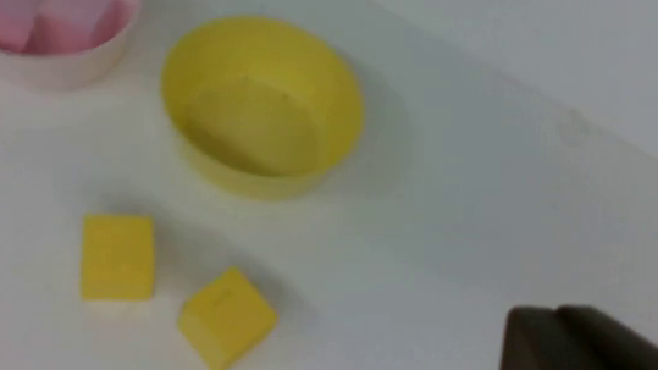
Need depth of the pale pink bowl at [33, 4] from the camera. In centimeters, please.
49.8 cm.
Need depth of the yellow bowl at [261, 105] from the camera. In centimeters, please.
51.3 cm.
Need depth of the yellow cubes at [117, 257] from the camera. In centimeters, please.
39.2 cm.
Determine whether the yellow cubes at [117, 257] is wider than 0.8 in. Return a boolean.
True
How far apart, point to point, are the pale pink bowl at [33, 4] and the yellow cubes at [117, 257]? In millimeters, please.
Approximately 203 mm.
